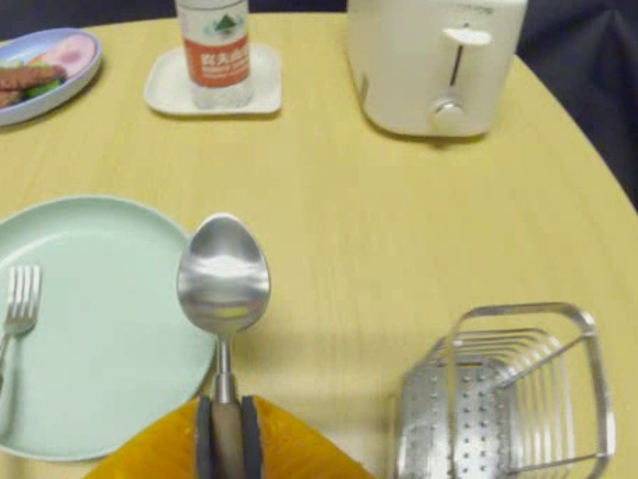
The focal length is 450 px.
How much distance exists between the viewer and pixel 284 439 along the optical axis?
4.52 inches

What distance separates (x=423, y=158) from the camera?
40.4cm

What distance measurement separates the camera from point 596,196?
0.38 m

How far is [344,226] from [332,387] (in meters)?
0.14

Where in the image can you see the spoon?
[222, 285]

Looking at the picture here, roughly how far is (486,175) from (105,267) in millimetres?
337

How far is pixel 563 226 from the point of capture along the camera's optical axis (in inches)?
14.15

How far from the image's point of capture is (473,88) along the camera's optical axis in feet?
1.14

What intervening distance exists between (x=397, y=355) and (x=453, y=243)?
11.5 cm

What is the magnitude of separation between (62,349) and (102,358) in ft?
0.10

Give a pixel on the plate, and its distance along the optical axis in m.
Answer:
(115, 355), 0.255 m

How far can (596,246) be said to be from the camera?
348mm

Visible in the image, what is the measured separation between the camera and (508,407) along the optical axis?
0.26 metres

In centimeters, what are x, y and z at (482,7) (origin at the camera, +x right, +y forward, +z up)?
(13.3, 28.1, 19.4)

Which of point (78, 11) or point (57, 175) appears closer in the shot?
point (57, 175)

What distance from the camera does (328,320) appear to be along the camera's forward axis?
29.4 centimetres

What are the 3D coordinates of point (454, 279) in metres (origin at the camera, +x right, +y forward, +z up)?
(0.101, 0.322, -0.035)

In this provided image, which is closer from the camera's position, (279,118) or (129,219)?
(129,219)
